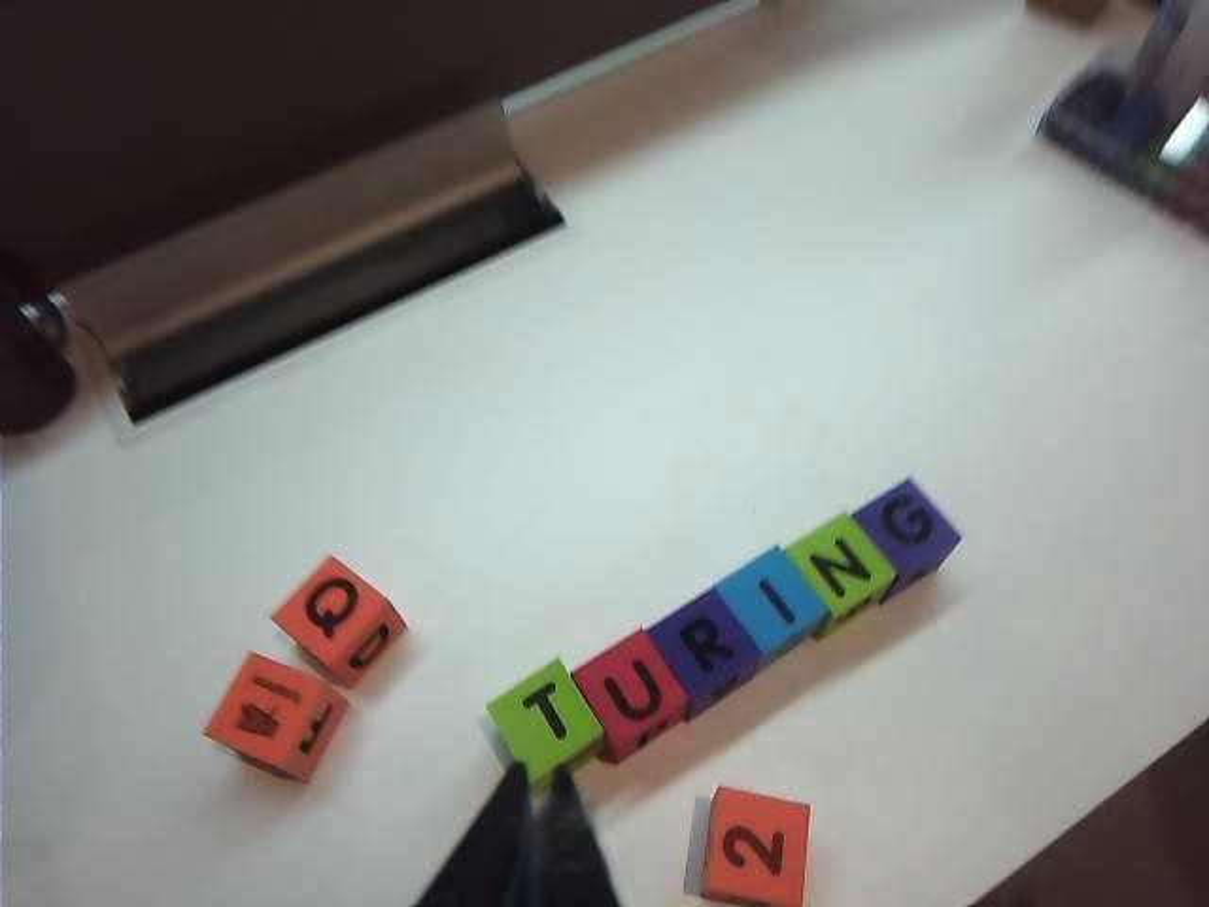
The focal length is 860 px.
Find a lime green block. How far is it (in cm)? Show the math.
Pixel: (543, 717)
Endpoints: (521, 683), (570, 761)
Span in the image = √((570 − 521)² + (761 − 683)²) = 92 px
Physical span ≈ 5.2 cm
Distance = focal length × physical span ÷ span in the image = 860 × 5.2 ÷ 92 = 48.6 cm
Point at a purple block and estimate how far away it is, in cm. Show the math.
Pixel: (703, 641)
Endpoints: (677, 611), (729, 691)
Span in the image = √((729 − 677)² + (691 − 611)²) = 95 px
Physical span ≈ 5.4 cm
Distance = focal length × physical span ÷ span in the image = 860 × 5.4 ÷ 95 = 48.9 cm
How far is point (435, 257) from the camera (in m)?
0.711
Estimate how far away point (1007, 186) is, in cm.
73.4
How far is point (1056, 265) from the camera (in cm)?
69.3
